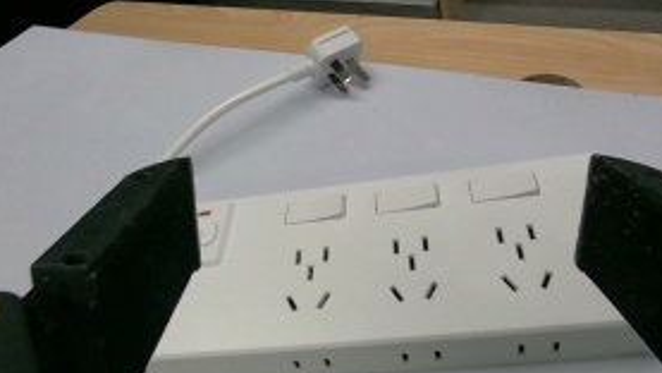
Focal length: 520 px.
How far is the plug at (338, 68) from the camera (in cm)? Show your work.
True size ≈ 4.1 cm
Edge pixels: (331, 31), (343, 92)
Apparent size = √((343 - 331)² + (92 - 31)²) = 62 px
Distance from the camera = focal length × true size / apparent size = 520 × 4.1 / 62 = 34.4 cm
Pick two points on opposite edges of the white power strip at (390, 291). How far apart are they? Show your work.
True size ≈ 8.7 cm
Edge pixels: (382, 181), (397, 372)
Apparent size = √((397 - 382)² + (372 - 181)²) = 192 px
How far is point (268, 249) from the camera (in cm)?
23.9
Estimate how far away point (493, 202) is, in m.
0.231
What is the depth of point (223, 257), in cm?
24.1
